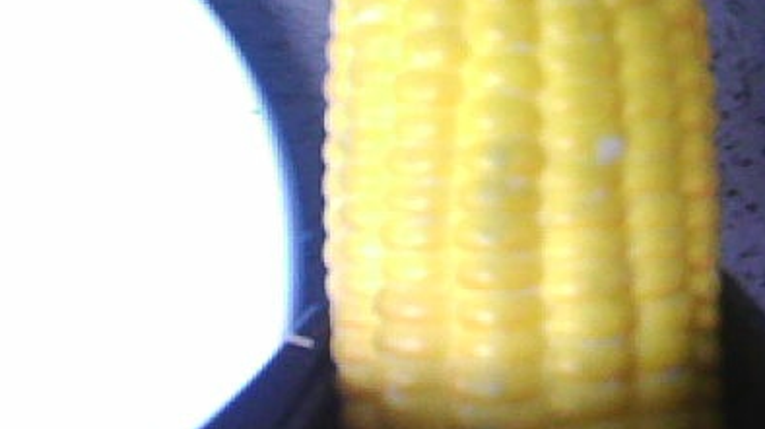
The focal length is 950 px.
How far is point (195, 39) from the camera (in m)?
0.222
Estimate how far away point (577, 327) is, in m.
0.084
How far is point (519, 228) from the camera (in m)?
0.085
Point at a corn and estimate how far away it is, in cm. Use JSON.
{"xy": [523, 200], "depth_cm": 8.5}
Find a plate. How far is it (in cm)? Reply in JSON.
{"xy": [99, 245], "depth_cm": 23.5}
